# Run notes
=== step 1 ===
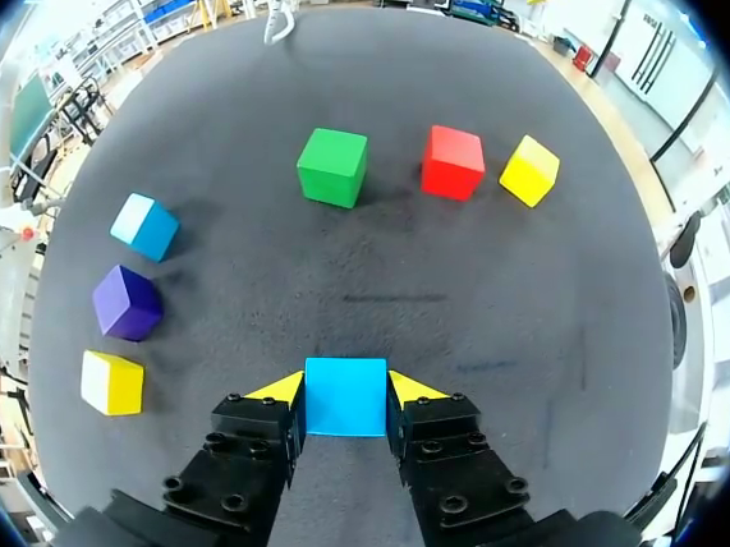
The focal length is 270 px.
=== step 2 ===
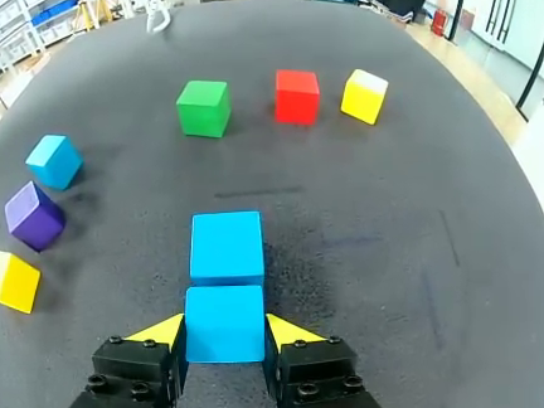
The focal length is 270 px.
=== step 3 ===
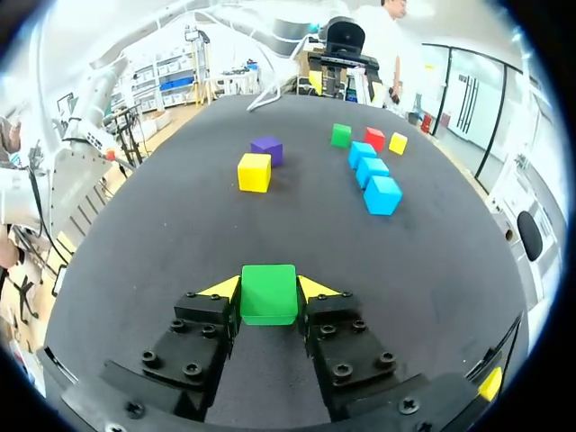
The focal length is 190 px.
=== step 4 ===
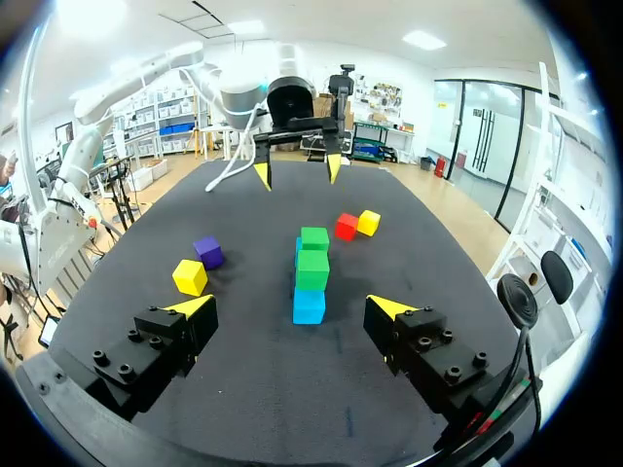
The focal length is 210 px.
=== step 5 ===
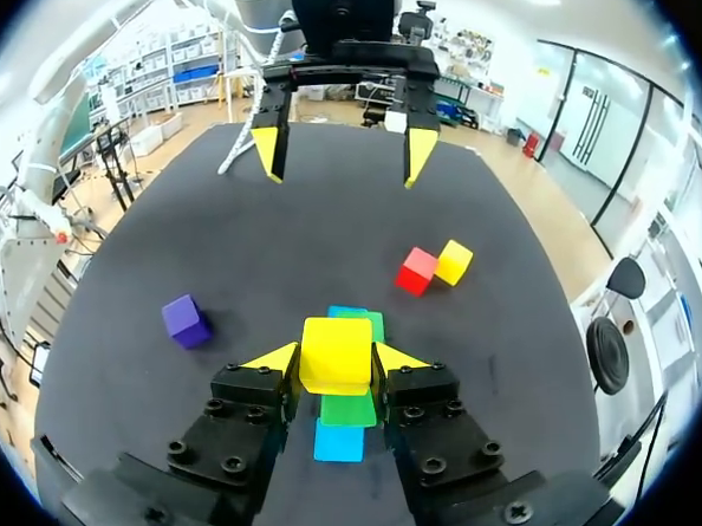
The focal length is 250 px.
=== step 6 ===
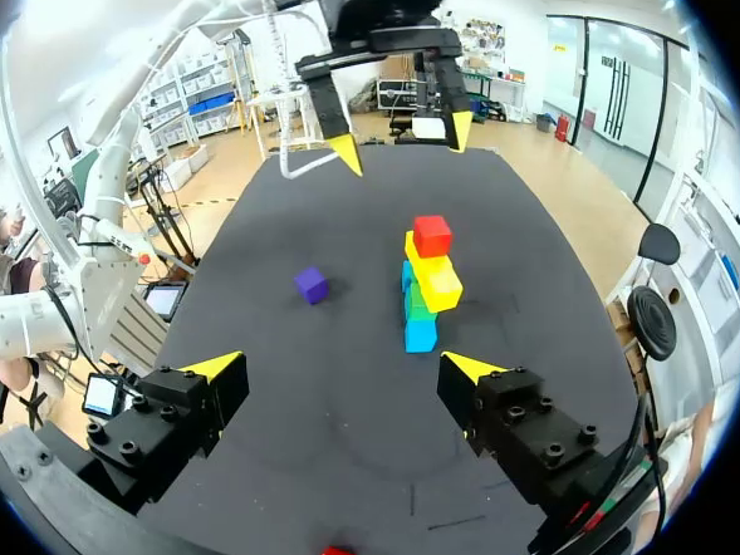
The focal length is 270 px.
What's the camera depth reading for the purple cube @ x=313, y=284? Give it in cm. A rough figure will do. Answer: 33 cm
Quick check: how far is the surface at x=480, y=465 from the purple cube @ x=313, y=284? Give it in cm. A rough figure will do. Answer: 29 cm
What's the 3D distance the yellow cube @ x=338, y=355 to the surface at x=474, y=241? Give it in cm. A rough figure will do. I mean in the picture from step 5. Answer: 28 cm
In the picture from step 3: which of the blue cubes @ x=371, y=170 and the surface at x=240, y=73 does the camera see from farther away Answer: the surface at x=240, y=73
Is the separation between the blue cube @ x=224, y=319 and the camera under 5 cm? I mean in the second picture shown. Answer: nope
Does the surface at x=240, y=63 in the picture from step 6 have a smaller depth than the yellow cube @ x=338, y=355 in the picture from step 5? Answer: nope
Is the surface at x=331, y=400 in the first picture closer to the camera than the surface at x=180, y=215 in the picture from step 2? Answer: yep
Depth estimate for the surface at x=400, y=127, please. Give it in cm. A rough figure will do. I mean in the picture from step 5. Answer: 205 cm
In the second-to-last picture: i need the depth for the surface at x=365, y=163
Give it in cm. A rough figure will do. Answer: 40 cm
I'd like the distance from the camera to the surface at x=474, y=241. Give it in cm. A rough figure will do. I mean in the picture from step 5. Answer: 31 cm
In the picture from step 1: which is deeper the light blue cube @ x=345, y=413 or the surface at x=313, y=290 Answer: the surface at x=313, y=290
